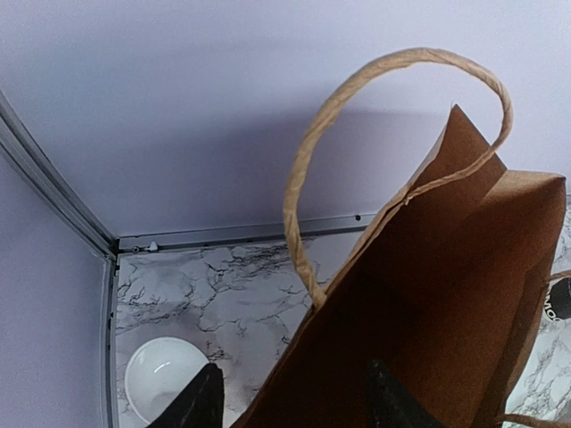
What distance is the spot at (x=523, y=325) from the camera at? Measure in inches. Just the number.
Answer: 5.0
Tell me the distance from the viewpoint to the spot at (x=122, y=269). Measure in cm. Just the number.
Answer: 42.5
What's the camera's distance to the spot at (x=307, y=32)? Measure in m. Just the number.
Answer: 0.226
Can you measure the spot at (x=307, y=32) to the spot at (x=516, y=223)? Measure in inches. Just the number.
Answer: 9.3
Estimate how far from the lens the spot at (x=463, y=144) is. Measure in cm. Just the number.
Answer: 17.2
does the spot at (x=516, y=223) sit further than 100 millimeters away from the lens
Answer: Yep.
